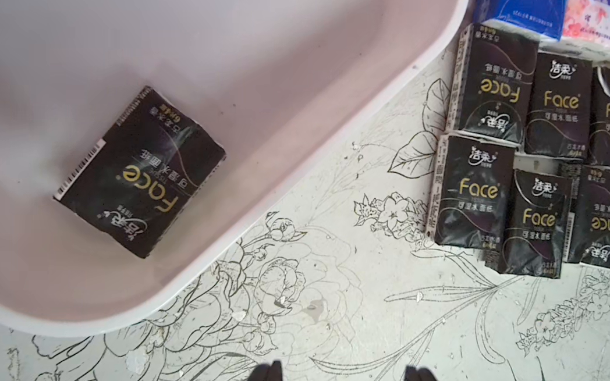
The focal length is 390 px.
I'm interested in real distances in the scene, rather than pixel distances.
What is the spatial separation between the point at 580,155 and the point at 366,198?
0.470ft

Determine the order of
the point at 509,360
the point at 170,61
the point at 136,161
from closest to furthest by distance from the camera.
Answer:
the point at 136,161
the point at 170,61
the point at 509,360

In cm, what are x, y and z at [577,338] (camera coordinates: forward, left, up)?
(27.8, -20.3, -10.3)

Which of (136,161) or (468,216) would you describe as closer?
(136,161)

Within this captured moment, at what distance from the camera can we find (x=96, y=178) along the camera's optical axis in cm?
18.7

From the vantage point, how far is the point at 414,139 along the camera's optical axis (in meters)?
0.241

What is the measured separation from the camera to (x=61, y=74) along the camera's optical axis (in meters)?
0.203

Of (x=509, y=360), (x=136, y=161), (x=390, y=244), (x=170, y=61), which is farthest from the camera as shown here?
(x=509, y=360)

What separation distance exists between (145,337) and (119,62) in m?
0.136

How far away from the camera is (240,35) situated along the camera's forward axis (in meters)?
0.216

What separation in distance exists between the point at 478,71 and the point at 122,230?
0.206 metres

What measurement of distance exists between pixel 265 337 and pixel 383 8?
0.640 ft

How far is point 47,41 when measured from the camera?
200mm

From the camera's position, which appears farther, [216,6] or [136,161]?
[216,6]

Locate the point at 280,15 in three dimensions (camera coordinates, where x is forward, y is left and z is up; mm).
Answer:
(218, 13, 92)

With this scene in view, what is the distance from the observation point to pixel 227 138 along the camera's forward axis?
21.9cm

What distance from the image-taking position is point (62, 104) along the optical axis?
20.4cm

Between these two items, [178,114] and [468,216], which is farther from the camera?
[468,216]

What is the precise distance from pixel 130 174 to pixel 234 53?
0.079 metres

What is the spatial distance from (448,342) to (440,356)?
10 millimetres

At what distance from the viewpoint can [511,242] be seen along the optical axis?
23.4cm

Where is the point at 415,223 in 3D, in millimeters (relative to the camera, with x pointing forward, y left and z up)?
(246, -71, -19)

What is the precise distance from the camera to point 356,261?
0.793ft
